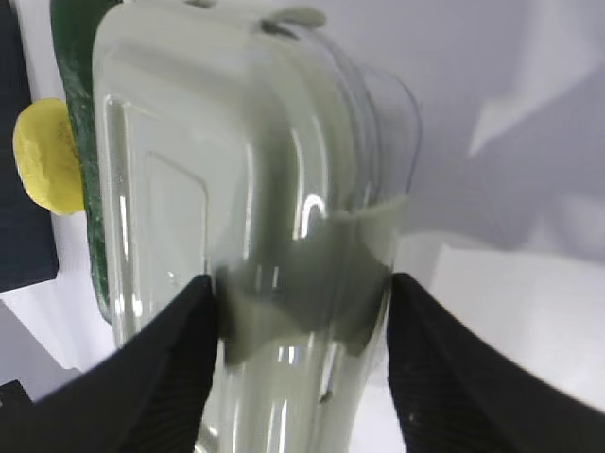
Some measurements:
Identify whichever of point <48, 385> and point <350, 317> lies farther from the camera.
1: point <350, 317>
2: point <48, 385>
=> 2
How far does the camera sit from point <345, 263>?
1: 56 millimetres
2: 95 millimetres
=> 2
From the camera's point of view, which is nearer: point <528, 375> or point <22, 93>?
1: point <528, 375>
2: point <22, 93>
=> 1
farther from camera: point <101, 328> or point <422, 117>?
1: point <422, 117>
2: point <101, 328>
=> 2
